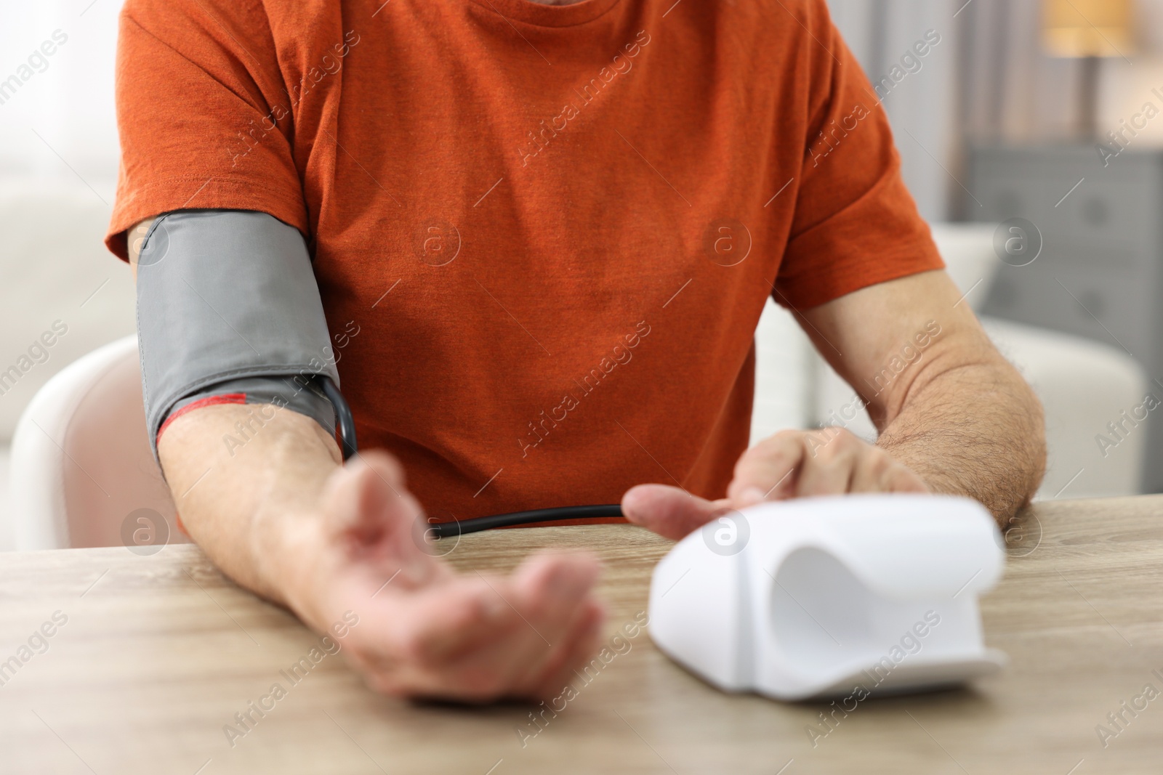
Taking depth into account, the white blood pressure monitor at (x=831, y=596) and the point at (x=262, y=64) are 20.0 inches apart.
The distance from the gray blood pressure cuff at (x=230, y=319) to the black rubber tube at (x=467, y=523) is 6.6 inches.
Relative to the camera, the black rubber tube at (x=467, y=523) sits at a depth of 34.8 inches.
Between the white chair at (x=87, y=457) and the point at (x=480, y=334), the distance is 10.6 inches.
